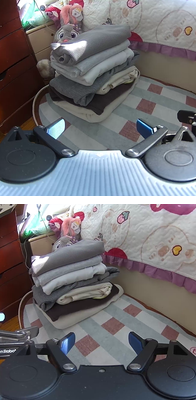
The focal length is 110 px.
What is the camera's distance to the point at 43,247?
671 millimetres

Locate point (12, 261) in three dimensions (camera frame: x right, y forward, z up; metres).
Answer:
(-0.432, 0.404, 0.213)

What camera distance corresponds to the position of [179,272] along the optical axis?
1.011 ft

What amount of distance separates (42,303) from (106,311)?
11.06 inches

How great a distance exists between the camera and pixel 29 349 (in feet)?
0.234

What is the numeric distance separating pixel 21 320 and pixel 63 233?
24.73 inches

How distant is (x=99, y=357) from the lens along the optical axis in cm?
32.3

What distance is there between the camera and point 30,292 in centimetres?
52.8

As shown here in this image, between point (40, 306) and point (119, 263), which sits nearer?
point (40, 306)

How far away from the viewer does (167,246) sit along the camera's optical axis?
0.994 ft

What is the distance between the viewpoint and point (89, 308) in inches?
17.22

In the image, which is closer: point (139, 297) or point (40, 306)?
point (40, 306)

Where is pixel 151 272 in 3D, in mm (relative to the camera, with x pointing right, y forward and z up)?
(216, 400, 123)

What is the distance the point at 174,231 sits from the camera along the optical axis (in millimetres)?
251

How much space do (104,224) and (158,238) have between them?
30.8cm

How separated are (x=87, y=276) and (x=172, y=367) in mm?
347

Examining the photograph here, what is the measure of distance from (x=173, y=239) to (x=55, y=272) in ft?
1.342

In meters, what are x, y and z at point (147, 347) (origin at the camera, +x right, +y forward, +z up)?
(0.039, 0.074, -0.035)

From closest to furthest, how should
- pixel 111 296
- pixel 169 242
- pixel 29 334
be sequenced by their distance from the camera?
pixel 29 334 < pixel 169 242 < pixel 111 296

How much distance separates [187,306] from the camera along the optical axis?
12.94 inches

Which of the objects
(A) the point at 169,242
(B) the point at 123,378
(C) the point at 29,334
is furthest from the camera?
(A) the point at 169,242

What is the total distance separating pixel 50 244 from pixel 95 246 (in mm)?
560
